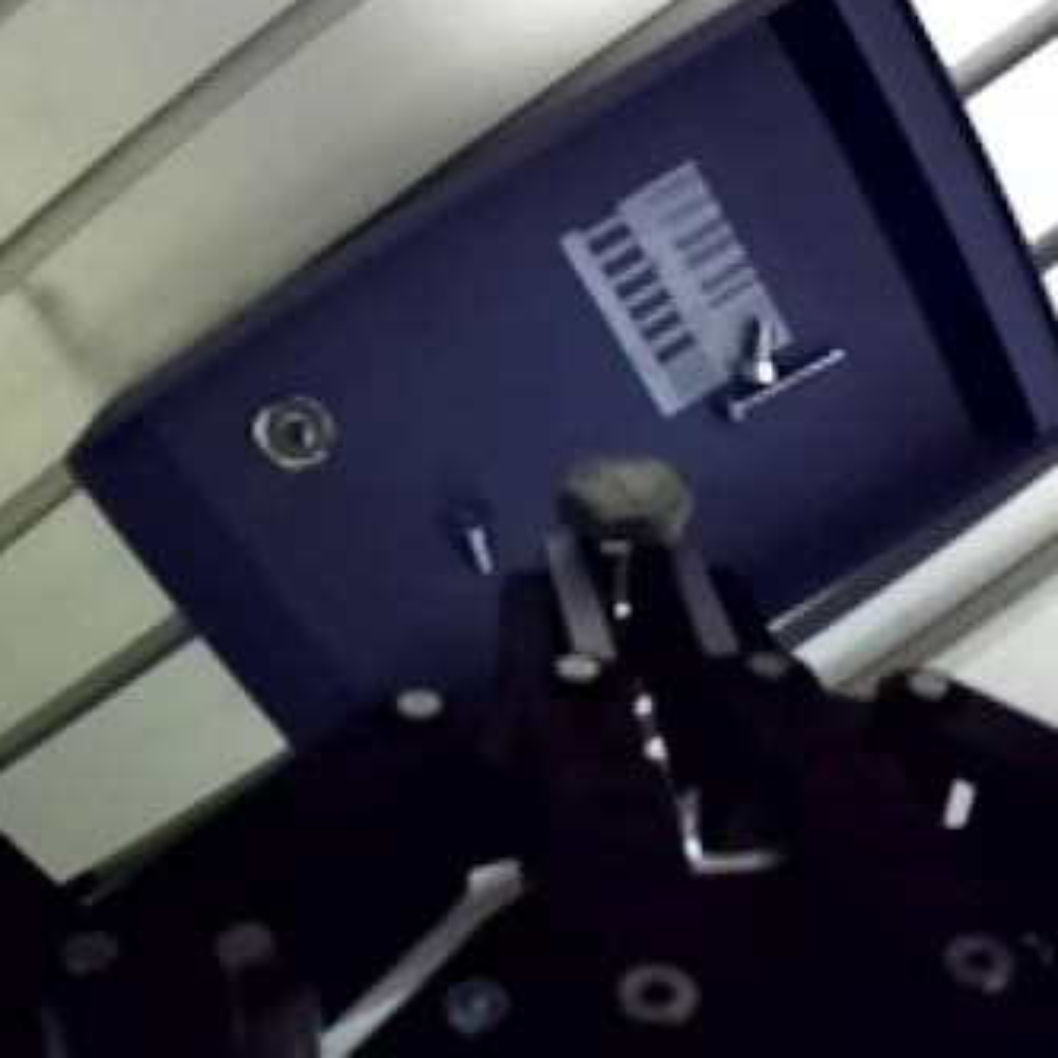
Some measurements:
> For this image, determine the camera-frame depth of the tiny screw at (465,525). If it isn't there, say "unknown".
about 29.3 cm
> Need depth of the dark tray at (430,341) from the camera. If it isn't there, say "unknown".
about 27.9 cm
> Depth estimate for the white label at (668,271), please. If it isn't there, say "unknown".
about 27.2 cm
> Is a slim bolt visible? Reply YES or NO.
YES
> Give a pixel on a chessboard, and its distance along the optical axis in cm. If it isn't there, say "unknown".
unknown
